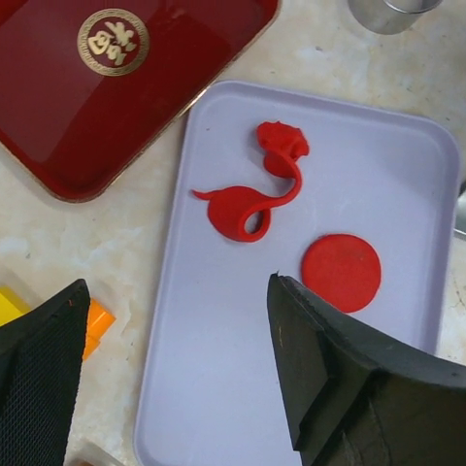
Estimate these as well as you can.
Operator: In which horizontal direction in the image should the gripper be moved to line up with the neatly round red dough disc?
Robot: Right
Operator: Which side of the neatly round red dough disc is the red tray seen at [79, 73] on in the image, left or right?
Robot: Left
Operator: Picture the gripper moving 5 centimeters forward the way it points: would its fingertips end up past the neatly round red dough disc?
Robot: No
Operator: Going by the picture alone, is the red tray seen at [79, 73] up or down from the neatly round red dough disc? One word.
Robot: Up
